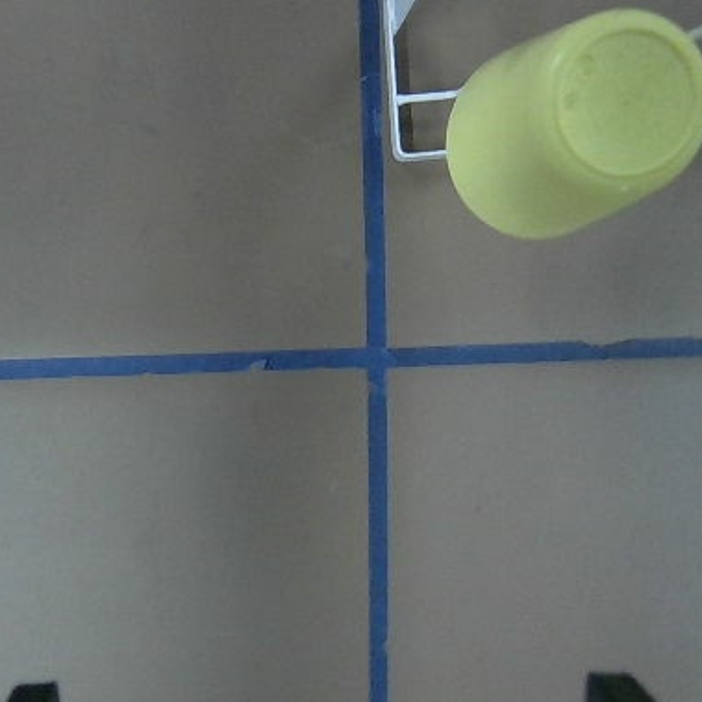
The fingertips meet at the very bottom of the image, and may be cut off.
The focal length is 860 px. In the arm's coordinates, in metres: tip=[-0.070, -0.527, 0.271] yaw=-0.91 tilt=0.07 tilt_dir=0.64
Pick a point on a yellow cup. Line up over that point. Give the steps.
Yellow cup: pixel (580, 119)
Spot straight below the gripper: (279, 479)
Offset right in the picture ≈ 0.091 m
Offset up in the picture ≈ 0.135 m
Picture right, in the arm's axes = (cos(yaw), sin(yaw)) = (cos(-0.91), sin(-0.91)) = (0.614, -0.790)
Picture up, in the arm's axes = (-sin(yaw), cos(yaw)) = (0.790, 0.614)
Move = offset right × picture right + offset up × picture up = 0.091 × (0.614, -0.790) + 0.135 × (0.790, 0.614) = (0.163, 0.011) m
Goal = tip + move = (-0.070, -0.527) + (0.163, 0.011) = (0.093, -0.516) m
Distance to move = √(0.163² + 0.011²) = 0.163 m
Lined up already (within 0.02 m)? 0.163 ≥ 0.02, so no
